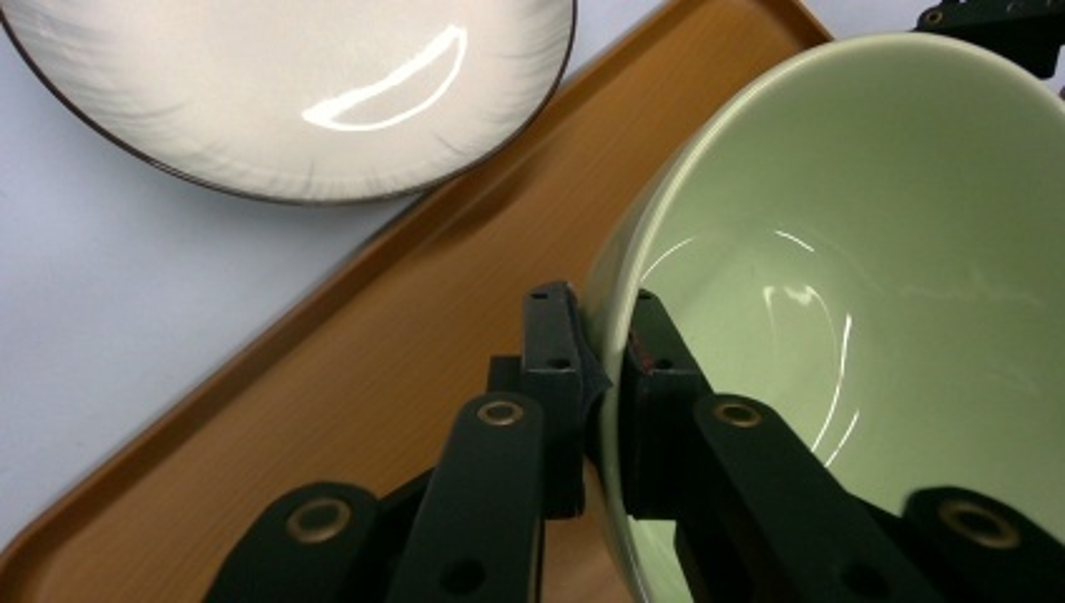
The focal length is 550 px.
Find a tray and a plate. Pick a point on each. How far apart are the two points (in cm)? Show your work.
Tray: at (330, 405), depth ≈ 17.9 cm
Plate: at (330, 101), depth ≈ 19.7 cm
Gap in the image plane ≈ 10.7 cm
Depth gap = 19.7 - 17.9 = 1.8 cm
Total distance = √(gap in the image plane² + depth gap²) = √(10.7² + 1.8²) = 10.9 cm
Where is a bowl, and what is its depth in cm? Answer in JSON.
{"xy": [840, 234], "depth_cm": 16.5}
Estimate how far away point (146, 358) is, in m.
0.17
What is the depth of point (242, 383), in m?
0.17
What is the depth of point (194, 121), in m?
0.18
